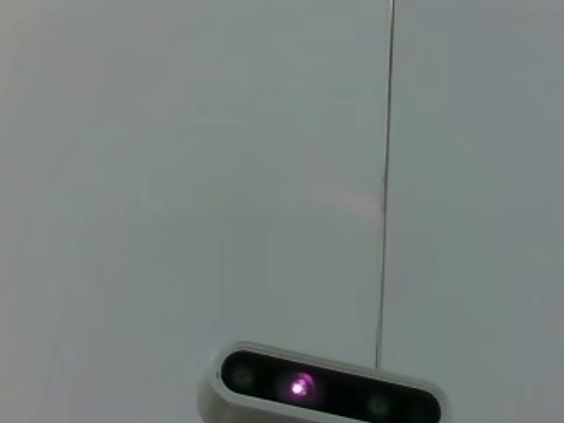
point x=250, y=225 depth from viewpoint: 0.771 m
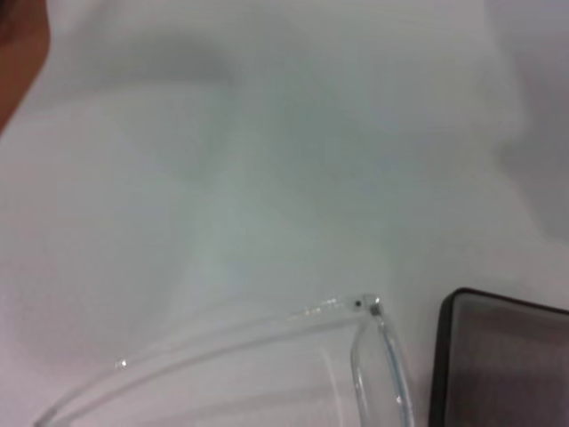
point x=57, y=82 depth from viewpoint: 0.275 m
